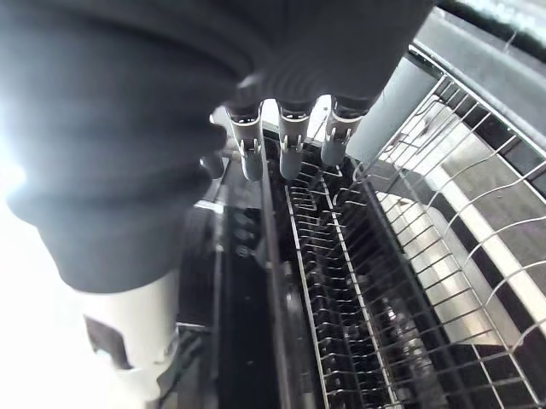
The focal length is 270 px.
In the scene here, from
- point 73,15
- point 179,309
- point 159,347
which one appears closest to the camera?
point 73,15

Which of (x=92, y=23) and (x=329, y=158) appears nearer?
(x=92, y=23)

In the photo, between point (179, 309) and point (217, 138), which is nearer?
point (217, 138)

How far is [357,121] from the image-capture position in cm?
14.4

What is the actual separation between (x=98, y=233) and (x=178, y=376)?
5.15 inches

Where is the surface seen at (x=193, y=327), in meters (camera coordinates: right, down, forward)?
(-0.045, 0.074, 0.181)

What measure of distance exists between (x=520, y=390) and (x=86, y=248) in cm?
31.6

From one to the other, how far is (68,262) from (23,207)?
0.016m

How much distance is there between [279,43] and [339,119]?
0.089 metres

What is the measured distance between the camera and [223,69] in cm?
5.7

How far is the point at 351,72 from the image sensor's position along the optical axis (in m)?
0.079

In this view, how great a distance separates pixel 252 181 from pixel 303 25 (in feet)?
0.386

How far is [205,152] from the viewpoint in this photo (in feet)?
0.216

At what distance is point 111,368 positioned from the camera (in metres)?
0.085

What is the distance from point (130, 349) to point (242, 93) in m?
0.088

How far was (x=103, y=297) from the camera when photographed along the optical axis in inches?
2.69

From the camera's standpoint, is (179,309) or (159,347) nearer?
(159,347)

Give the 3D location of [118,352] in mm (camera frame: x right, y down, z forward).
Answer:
(-43, 41, 82)

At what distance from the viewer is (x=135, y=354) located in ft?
0.280

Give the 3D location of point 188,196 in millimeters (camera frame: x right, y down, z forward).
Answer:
(-18, -5, 66)

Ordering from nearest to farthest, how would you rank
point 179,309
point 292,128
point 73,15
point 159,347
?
point 73,15 < point 159,347 < point 292,128 < point 179,309

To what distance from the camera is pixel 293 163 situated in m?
0.176

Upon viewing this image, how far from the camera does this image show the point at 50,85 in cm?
4.8
